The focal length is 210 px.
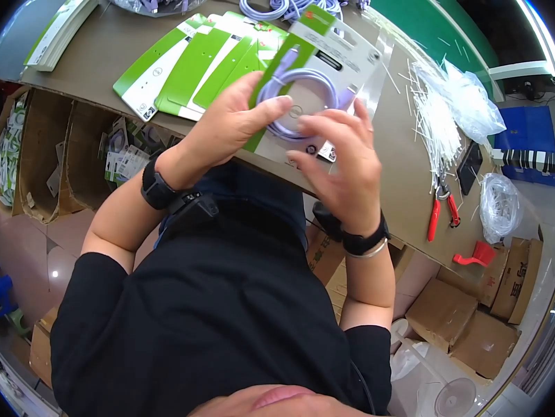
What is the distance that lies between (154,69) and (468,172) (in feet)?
2.231

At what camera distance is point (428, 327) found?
44.81 inches

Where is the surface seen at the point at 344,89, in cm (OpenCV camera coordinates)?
(7.1, -12.6, 19.2)

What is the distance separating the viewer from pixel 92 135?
1.666 feet

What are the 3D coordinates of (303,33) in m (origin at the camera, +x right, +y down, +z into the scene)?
(0.026, -0.171, 0.154)

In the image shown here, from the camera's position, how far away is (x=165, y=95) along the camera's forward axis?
22.9 centimetres

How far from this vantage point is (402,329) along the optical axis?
1398 millimetres

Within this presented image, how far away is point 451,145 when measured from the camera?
12.90 inches

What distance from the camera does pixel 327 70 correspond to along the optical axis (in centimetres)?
18.2

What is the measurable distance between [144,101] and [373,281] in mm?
415

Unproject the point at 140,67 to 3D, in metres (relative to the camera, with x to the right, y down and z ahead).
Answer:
(-0.198, -0.208, 0.210)

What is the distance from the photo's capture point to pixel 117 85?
0.206 m

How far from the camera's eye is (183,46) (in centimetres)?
22.0

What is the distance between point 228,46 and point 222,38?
0.72 inches

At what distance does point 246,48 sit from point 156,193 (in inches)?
9.13

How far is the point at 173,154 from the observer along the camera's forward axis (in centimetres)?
18.8
